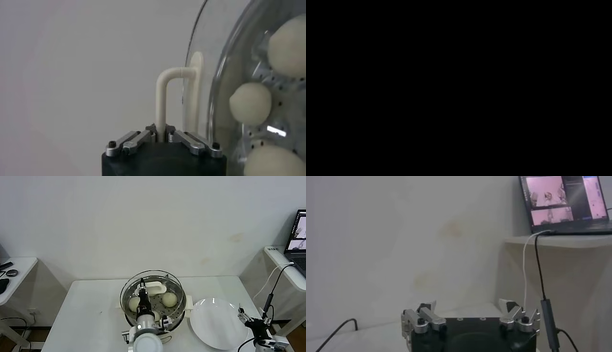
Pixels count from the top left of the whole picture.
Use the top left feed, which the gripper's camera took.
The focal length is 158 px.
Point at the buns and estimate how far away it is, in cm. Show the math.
Position in the image: (250, 103)
Edge pixels: (238, 121), (265, 86)
Span in pixels = √((265 - 238)² + (121 - 86)²) = 44 px
Actual span ≈ 7.0 cm
Distance from the camera = focal length × actual span / span in pixels = 158 × 7.0 / 44 = 25.1 cm
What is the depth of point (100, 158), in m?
0.60
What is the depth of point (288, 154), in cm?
18.6
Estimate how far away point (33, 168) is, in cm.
61.0
